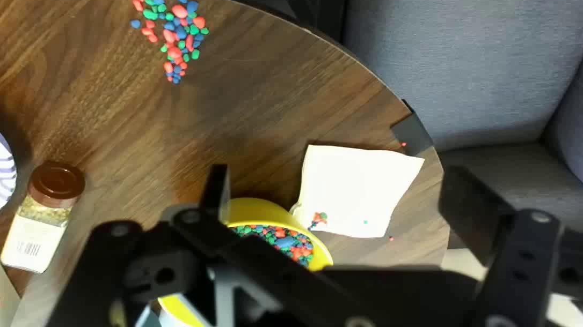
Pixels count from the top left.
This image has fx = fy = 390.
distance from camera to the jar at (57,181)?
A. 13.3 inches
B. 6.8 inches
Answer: A
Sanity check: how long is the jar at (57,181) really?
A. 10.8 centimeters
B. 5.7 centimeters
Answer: A
